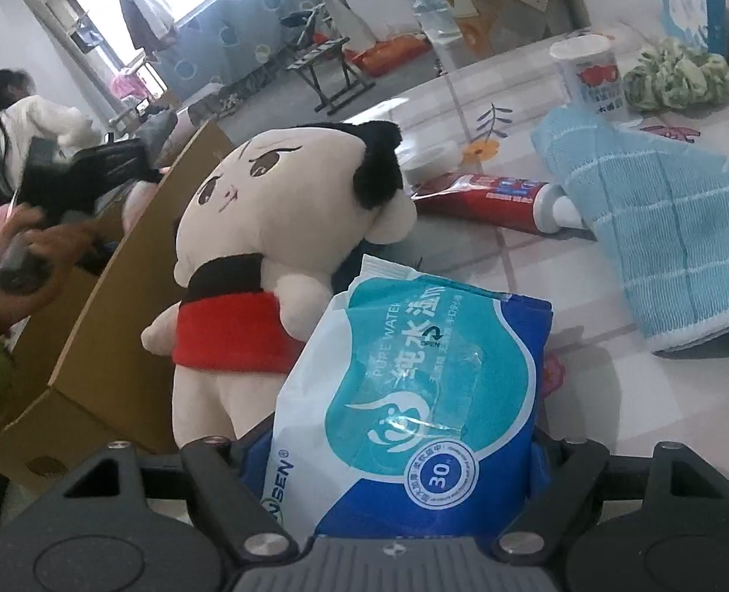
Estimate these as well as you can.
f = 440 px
In camera coordinates, the plush doll at (275,218) has a depth of 21 centimeters.
The red toothpaste tube at (486,195) and the light blue towel at (673,230) differ in depth, and the closer of them is the light blue towel.
Behind the flowered tablecloth at (603,382), at a greater camera distance, sits the green ruffled cloth at (679,75), by 7 centimeters.
The estimated depth of the white cup at (585,72) from the camera is 24 centimeters.
The nearer to the camera, of the spot at (65,330) and the spot at (625,281), is the spot at (625,281).
Of the spot at (307,110) and the spot at (225,244), the one farther from the camera is the spot at (307,110).
